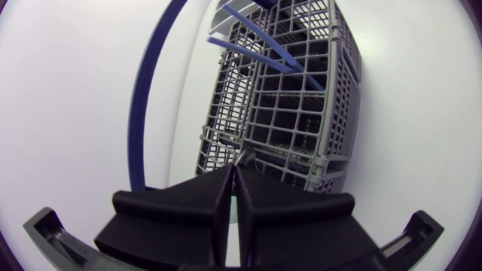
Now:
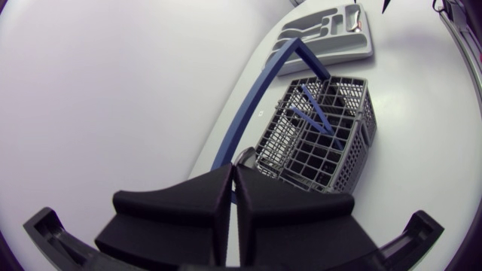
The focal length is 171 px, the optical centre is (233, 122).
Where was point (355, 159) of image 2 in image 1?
[347, 101]
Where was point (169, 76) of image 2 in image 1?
[118, 73]
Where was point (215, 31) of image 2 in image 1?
[155, 13]
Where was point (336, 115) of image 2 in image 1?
[299, 42]
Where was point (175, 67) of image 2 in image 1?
[122, 62]
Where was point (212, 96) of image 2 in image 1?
[169, 79]
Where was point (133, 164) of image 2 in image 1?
[111, 177]
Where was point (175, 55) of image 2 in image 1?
[118, 50]
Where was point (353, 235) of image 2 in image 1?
on the gripper
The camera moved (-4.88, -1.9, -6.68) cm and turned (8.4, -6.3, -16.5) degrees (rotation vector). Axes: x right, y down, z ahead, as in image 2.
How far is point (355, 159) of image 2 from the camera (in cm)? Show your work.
In image 1: (347, 101)
Lens distortion: too large to triangulate
Depth ≈ 18.7 cm
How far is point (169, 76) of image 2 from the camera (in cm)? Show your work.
In image 1: (118, 73)
Lens distortion: too large to triangulate
Depth ≈ 63.9 cm
